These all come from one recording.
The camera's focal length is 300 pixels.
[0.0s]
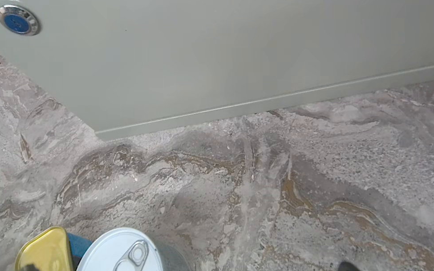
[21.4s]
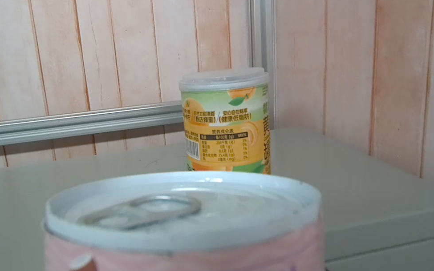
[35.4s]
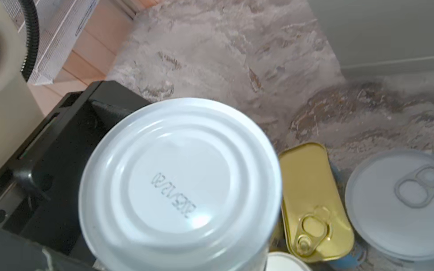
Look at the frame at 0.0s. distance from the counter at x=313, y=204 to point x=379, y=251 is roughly 0.05 metres
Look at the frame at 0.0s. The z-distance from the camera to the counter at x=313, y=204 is 0.26 metres.
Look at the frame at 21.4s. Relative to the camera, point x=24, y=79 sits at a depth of 0.43 metres.
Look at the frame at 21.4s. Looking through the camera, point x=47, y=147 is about 0.46 metres away.
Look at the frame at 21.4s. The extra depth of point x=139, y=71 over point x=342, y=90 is 0.12 metres.
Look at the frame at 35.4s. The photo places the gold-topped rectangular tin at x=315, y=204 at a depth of 0.28 metres.
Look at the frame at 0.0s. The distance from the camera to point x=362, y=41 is 0.23 metres.
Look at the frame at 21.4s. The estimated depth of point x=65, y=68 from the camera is 0.44 metres.
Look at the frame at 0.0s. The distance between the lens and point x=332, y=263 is 0.24 metres.
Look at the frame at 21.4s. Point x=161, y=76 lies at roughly 0.48 metres from the camera.
